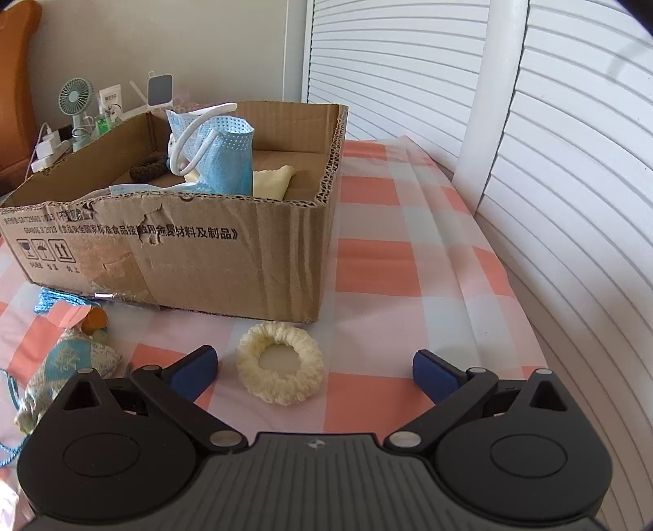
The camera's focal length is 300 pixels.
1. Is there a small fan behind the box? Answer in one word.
Yes
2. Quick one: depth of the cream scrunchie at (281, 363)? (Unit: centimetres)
~14.6 cm.
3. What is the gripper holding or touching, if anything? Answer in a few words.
Nothing, it is empty.
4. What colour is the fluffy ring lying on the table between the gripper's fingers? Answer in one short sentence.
The fluffy ring is cream.
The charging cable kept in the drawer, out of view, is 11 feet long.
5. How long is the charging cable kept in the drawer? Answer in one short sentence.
The charging cable is 11 feet long.
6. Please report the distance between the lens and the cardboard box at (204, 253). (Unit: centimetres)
~13.3 cm.
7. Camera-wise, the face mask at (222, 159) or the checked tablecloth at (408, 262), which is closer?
The face mask.
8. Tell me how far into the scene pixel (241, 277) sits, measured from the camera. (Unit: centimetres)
~14.2 cm.
